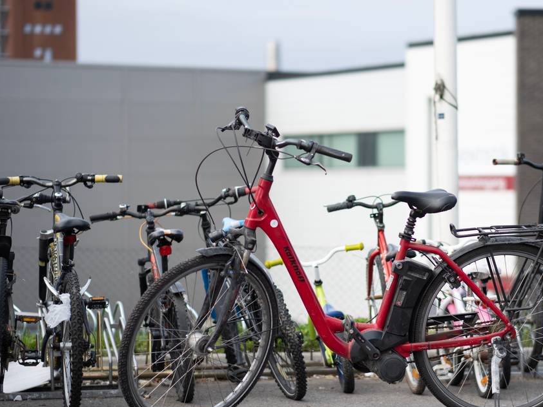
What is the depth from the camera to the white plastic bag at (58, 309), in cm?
460.5
